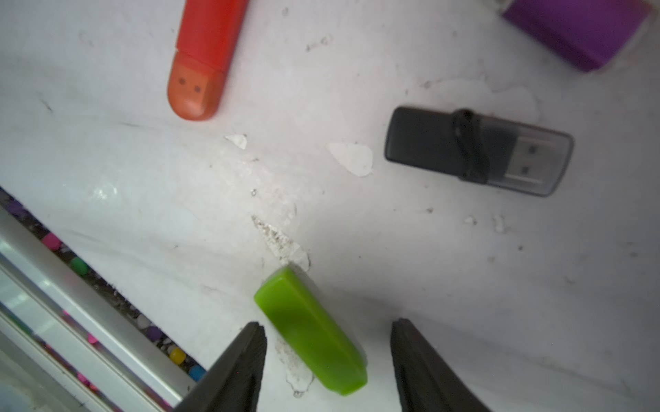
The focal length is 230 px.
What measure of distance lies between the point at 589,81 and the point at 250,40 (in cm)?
11.2

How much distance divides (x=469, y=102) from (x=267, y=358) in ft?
0.435

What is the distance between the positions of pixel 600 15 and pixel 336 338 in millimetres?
125

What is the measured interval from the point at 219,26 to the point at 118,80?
54 mm

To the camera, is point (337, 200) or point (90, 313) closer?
point (337, 200)

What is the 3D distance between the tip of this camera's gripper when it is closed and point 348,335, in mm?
13

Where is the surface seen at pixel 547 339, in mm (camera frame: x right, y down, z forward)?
(86, 50, 89)

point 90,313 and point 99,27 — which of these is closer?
point 99,27

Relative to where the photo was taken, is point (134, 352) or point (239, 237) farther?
point (134, 352)

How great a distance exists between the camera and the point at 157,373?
127 millimetres

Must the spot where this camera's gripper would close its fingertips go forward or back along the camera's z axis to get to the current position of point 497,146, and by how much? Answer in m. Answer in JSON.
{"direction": "back", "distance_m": 0.023}

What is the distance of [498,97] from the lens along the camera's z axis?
0.076m

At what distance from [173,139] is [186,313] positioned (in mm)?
78

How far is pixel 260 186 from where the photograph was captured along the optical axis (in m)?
0.095

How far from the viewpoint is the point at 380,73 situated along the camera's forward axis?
0.262ft

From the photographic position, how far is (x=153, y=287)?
115mm

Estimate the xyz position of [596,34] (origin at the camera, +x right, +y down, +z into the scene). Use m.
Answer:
(0.074, -0.043, 0.063)

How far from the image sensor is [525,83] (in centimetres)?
7.4

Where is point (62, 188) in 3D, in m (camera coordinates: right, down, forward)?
(-0.128, -0.006, 0.112)

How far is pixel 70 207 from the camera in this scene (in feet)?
0.372

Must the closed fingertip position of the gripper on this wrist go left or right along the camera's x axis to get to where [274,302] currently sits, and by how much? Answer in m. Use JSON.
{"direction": "left", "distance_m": 0.022}

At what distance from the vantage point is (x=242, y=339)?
7.9 cm

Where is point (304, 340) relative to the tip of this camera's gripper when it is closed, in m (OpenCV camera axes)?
(-0.010, 0.003, 0.001)

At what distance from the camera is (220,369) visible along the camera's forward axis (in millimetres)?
66

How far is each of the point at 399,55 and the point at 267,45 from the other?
47 mm
